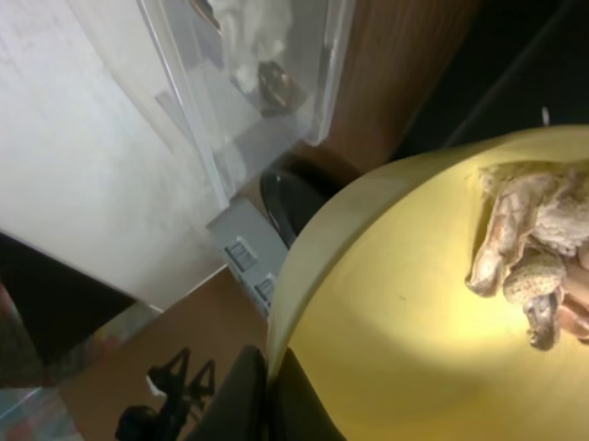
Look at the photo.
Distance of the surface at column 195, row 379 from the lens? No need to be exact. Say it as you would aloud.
ninety centimetres
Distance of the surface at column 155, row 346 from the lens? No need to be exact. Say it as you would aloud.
one hundred twenty-four centimetres
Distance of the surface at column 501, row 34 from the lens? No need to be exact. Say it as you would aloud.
fifteen centimetres
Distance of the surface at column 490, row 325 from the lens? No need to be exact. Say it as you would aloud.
fourteen centimetres
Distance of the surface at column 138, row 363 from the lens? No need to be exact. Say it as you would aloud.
one hundred twenty-two centimetres
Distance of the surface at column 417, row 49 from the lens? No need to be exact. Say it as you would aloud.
nineteen centimetres
